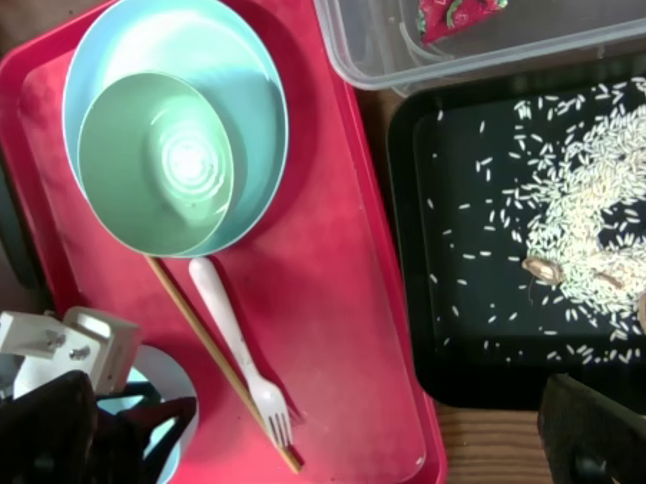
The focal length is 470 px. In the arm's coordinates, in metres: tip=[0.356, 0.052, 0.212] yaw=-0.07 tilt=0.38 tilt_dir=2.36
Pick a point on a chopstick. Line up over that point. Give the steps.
Chopstick: at (159, 271)
Where the gripper would land: (416, 224)
Error right in the picture ≈ -0.199 m
Error up in the picture ≈ -0.051 m
Picture right, in the arm's axes = (cos(yaw), sin(yaw)) = (cos(-0.07), sin(-0.07)) = (0.998, -0.070)
Picture up, in the arm's axes = (-sin(yaw), cos(yaw)) = (0.070, 0.998)
Move = error right · picture right + error up · picture up = -0.199 · (0.998, -0.070) + (-0.051) · (0.070, 0.998) = (-0.202, -0.037) m
Target = tip + move = (0.356, 0.052) + (-0.202, -0.037) = (0.154, 0.015) m
Distance to move = √((-0.202)² + (-0.037)²) = 0.205 m
Already lined up (within 0.02 m)? 0.205 ≥ 0.02, so no
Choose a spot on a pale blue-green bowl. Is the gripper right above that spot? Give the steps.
Pale blue-green bowl: at (169, 32)
Where the gripper would land: (416, 224)
Error right in the picture ≈ -0.175 m
Error up in the picture ≈ 0.127 m
Picture right, in the arm's axes = (cos(yaw), sin(yaw)) = (cos(-0.07), sin(-0.07)) = (0.998, -0.070)
Picture up, in the arm's axes = (-sin(yaw), cos(yaw)) = (0.070, 0.998)
Move = error right · picture right + error up · picture up = -0.175 · (0.998, -0.070) + 0.127 · (0.070, 0.998) = (-0.166, 0.139) m
Target = tip + move = (0.356, 0.052) + (-0.166, 0.139) = (0.190, 0.191) m
Distance to move = √((-0.166)² + 0.139²) = 0.217 m
Lined up (within 0.02 m)? 0.217 ≥ 0.02, so no
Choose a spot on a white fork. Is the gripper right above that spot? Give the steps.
White fork: at (265, 391)
Where the gripper would land: (416, 224)
Error right in the picture ≈ -0.109 m
Error up in the picture ≈ -0.139 m
Picture right, in the arm's axes = (cos(yaw), sin(yaw)) = (cos(-0.07), sin(-0.07)) = (0.998, -0.070)
Picture up, in the arm's axes = (-sin(yaw), cos(yaw)) = (0.070, 0.998)
Move = error right · picture right + error up · picture up = -0.109 · (0.998, -0.070) + (-0.139) · (0.070, 0.998) = (-0.119, -0.131) m
Target = tip + move = (0.356, 0.052) + (-0.119, -0.131) = (0.237, -0.079) m
Distance to move = √((-0.119)² + (-0.131)²) = 0.177 m
Lined up (within 0.02 m)? 0.177 ≥ 0.02, so no
